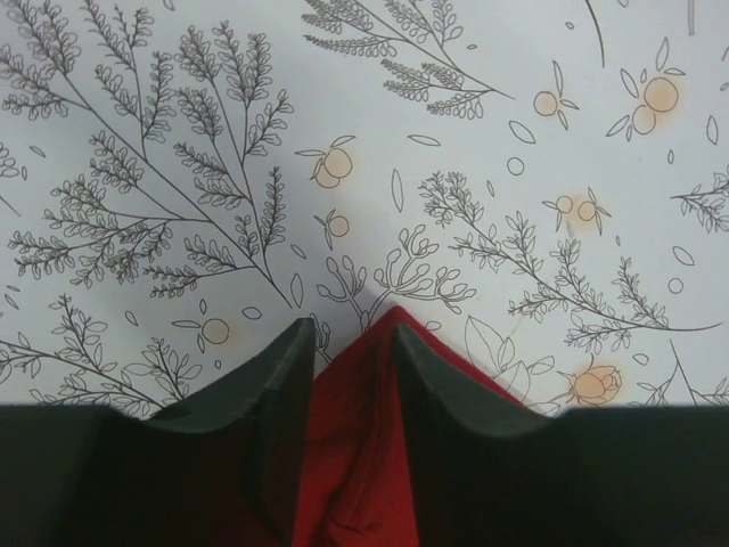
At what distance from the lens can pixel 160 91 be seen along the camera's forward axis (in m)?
0.136

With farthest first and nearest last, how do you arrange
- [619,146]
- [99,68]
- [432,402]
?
[619,146] > [99,68] > [432,402]

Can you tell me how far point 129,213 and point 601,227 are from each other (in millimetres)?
161

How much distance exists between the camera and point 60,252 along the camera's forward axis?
0.464 feet

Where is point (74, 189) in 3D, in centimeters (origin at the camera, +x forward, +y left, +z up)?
(13.9, 8.8, 2.8)

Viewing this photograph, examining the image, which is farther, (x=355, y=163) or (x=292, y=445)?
(x=355, y=163)

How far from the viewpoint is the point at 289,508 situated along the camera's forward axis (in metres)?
0.107

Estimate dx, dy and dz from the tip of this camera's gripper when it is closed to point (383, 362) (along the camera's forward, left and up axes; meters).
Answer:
(0.006, -0.011, -0.012)

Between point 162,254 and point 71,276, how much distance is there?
30 millimetres

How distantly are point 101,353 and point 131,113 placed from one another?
0.079 m

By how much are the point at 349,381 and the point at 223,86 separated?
10.5cm

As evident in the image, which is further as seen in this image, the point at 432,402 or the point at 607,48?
the point at 607,48

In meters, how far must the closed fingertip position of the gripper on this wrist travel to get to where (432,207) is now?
0.050

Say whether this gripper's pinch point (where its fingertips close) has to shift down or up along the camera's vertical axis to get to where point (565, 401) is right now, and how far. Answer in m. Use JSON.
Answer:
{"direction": "down", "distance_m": 0.029}

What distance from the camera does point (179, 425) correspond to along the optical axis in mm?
64

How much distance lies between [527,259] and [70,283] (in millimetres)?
155

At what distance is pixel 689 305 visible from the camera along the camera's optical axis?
0.552 feet

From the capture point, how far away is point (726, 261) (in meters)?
0.166

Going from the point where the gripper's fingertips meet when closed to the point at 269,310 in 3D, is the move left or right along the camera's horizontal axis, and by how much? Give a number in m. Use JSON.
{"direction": "left", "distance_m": 0.028}

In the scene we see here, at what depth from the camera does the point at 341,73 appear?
141 millimetres

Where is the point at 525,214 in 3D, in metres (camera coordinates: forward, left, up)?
(0.155, -0.059, 0.022)

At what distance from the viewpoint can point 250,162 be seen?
0.143 meters

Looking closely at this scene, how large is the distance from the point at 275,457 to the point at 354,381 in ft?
0.231

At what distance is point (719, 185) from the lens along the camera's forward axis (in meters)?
0.161

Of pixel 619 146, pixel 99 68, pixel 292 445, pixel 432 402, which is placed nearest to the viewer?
pixel 432 402

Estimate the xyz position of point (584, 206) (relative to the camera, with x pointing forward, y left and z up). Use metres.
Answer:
(0.157, -0.081, 0.025)

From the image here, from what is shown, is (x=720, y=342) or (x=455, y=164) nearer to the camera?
(x=455, y=164)
